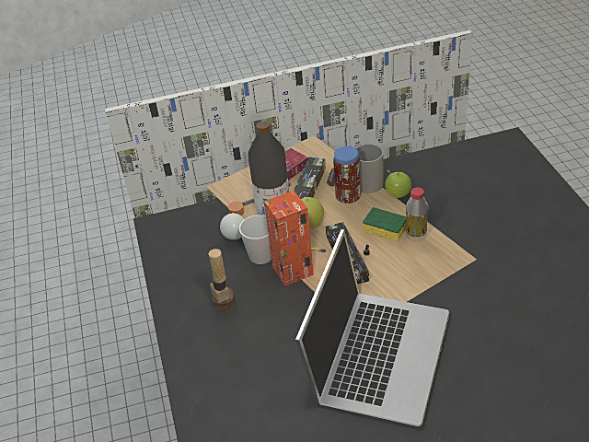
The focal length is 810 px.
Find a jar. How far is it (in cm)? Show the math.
Location: (347, 174)
Edges: (345, 146), (348, 202)
Size in pixels = √((348 − 345)² + (202 − 146)²) = 56 px
Physical size ≈ 14.9 cm
Depth = focal length × physical size / size in pixels = 810 × 14.9 / 56 = 215.5 cm
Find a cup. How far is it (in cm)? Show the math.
Location: (256, 231)
Edges: (251, 216), (258, 264)
Size in pixels = √((258 − 251)² + (264 − 216)²) = 49 px
Physical size ≈ 11.6 cm
Depth = focal length × physical size / size in pixels = 810 × 11.6 / 49 = 191.8 cm
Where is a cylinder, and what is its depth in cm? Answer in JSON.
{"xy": [217, 265], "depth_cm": 177.4}
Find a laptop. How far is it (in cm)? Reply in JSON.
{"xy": [369, 347], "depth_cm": 173.2}
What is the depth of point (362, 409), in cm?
161.8
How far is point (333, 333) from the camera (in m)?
1.697
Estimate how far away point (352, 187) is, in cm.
207.2
